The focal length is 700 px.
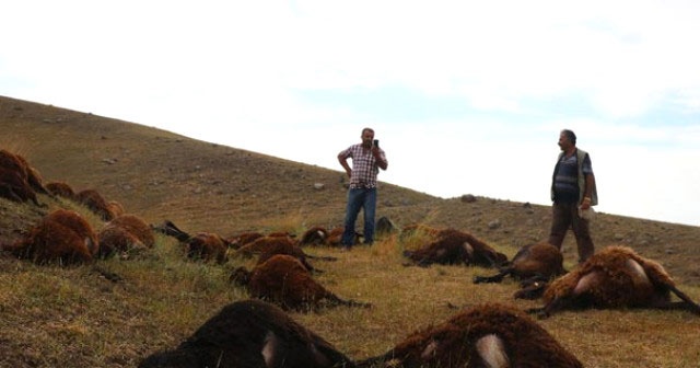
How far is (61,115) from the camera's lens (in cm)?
3347

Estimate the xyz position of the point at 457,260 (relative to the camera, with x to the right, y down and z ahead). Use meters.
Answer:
(1.43, 1.01, 9.27)

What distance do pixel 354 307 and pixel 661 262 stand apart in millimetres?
9273

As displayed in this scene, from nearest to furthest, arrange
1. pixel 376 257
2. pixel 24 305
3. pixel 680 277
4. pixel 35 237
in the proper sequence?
pixel 24 305, pixel 35 237, pixel 376 257, pixel 680 277

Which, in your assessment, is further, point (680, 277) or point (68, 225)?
point (680, 277)

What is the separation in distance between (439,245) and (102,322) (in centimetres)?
598

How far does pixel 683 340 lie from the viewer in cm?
493

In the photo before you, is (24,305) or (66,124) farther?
(66,124)

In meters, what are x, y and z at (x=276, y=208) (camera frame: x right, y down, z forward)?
(-2.18, 0.73, 20.61)

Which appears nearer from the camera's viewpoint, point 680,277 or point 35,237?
point 35,237

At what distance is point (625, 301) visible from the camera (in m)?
5.98

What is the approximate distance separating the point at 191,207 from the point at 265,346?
18.1 meters

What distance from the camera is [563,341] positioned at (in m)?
4.78

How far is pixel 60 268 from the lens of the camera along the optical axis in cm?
504

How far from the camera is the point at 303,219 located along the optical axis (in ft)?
59.9

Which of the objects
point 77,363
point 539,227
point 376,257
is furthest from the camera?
point 539,227

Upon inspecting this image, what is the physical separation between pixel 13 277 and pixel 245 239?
5.43m

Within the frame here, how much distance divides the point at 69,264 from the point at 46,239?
262 millimetres

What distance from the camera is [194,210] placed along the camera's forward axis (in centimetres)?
2036

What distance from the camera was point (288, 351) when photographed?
3.34 meters

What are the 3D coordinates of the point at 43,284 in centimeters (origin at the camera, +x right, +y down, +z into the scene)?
(-190, 62, 433)

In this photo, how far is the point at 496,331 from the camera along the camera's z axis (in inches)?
132

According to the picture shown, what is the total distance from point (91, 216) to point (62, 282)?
559cm
